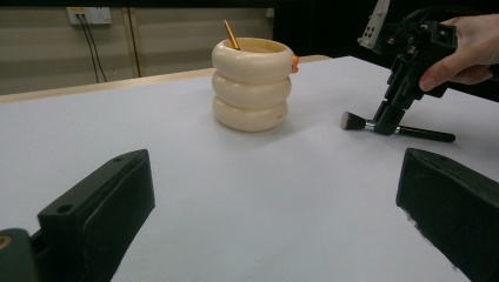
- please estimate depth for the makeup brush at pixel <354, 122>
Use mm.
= 346
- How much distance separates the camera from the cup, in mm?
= 284
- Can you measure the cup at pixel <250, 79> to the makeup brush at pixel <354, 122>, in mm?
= 161
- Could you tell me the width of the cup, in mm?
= 97
